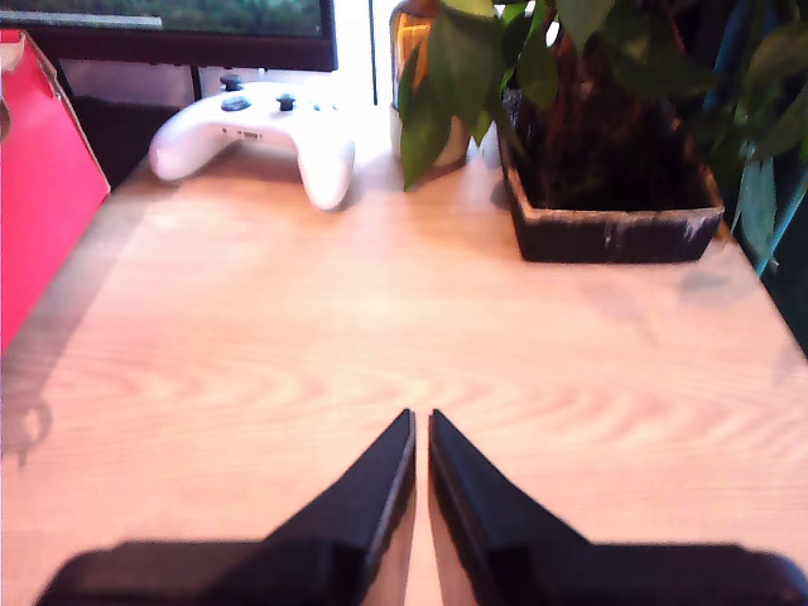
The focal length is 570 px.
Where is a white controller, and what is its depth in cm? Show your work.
Location: (254, 112)
Opposite edges: (167, 122), (353, 156)
Apparent span = √((353 - 167)² + (156 - 122)²) = 189 px
Real span ≈ 14.3 cm
Depth = focal length × real span / apparent span = 570 × 14.3 / 189 = 43.1 cm
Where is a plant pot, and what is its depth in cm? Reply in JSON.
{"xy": [551, 234], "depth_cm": 35.6}
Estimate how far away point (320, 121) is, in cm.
42.3
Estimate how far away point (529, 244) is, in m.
0.366
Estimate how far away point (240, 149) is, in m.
0.485
